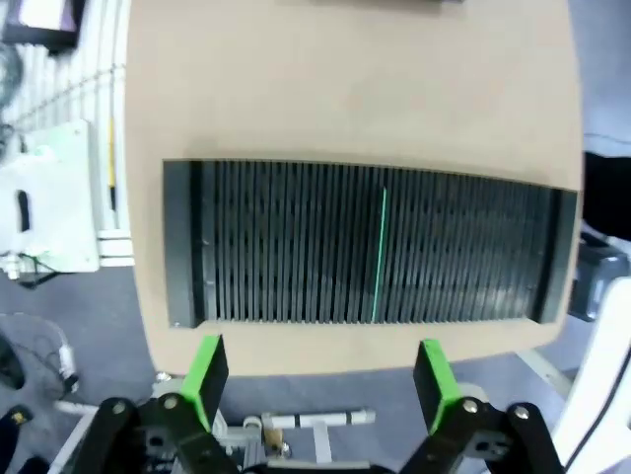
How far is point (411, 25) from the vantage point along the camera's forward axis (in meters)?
0.343

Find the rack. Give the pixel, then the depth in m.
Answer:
(296, 242), 0.371 m

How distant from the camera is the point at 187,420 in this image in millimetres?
88

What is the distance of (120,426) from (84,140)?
1.740ft

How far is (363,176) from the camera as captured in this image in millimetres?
361

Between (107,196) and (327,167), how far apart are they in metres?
0.370

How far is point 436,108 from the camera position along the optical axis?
368mm

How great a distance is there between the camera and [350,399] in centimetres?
151.0

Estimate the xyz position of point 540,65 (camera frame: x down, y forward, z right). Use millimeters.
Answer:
(-241, 358, 302)

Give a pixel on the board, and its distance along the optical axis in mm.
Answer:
[381, 253], 382 mm

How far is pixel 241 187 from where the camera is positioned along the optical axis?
352mm

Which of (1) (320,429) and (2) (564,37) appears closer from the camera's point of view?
(2) (564,37)

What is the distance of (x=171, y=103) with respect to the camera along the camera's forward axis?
0.346 m

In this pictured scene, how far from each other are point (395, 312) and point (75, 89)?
23.30 inches

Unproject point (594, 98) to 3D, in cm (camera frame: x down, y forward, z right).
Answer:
(-72.0, 121.6, 135.8)

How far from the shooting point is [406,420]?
1.566m

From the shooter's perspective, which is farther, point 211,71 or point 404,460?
point 404,460

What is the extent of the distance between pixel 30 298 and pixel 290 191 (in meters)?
1.685

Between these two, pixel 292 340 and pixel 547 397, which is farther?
pixel 547 397
